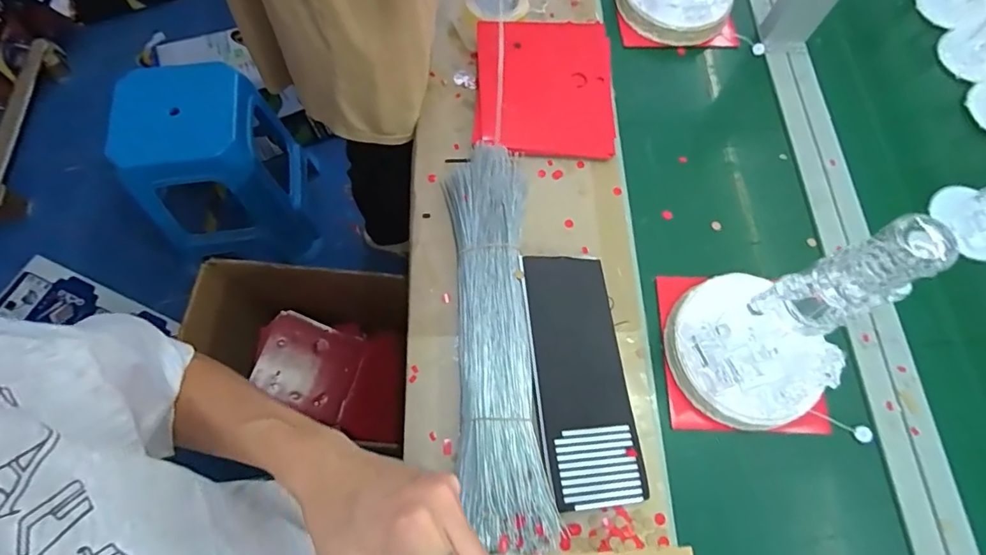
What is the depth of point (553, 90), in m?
0.82
